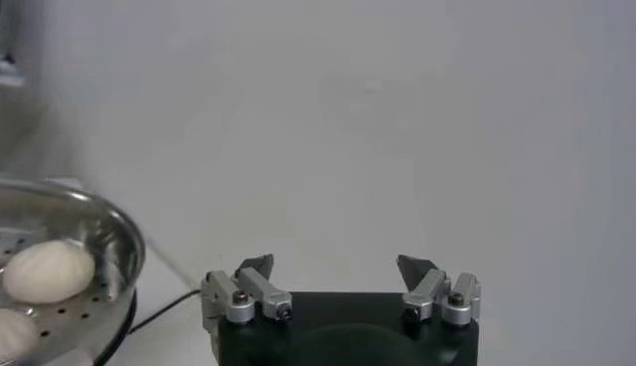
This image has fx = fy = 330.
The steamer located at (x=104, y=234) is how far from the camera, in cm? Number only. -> 40.2
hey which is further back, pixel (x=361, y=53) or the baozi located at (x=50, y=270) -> pixel (x=361, y=53)
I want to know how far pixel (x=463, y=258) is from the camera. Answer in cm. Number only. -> 36.6
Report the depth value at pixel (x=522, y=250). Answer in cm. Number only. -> 33.5
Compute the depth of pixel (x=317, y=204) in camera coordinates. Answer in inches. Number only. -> 18.5
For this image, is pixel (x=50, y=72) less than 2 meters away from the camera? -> Yes.
